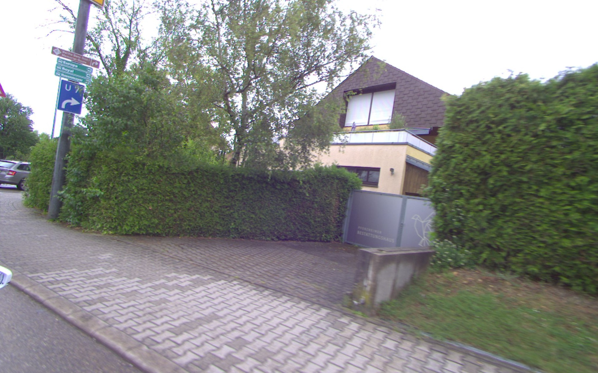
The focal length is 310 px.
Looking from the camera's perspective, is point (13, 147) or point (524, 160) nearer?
point (524, 160)

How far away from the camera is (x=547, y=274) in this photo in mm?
4125

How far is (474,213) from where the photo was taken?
4.54 m

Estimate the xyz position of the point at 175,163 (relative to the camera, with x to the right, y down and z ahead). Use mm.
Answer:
(-3079, -732, 7554)

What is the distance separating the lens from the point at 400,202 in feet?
30.8

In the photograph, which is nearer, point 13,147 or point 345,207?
point 345,207

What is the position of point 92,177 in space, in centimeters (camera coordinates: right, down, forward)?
(-484, -40, 717)

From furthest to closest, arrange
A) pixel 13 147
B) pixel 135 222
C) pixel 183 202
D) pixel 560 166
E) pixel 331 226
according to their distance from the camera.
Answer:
pixel 13 147
pixel 331 226
pixel 183 202
pixel 135 222
pixel 560 166

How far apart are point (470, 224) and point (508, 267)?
0.78 meters

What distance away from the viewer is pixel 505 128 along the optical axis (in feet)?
13.9

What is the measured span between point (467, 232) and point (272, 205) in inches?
212

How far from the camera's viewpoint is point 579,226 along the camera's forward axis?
3.72 metres

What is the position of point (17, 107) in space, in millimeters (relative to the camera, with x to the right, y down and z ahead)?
(-43322, -12889, 47091)

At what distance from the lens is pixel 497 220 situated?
14.8 feet

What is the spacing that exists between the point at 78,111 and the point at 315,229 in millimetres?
7138

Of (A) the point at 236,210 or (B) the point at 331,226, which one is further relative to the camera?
(B) the point at 331,226

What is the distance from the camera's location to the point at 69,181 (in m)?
7.24

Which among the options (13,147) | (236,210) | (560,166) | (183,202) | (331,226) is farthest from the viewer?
(13,147)

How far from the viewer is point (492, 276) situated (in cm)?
442

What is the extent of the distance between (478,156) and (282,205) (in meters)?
5.61

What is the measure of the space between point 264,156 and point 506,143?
5.35 m

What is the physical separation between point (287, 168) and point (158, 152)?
10.4 feet

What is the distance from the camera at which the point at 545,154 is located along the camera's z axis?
3.86 meters
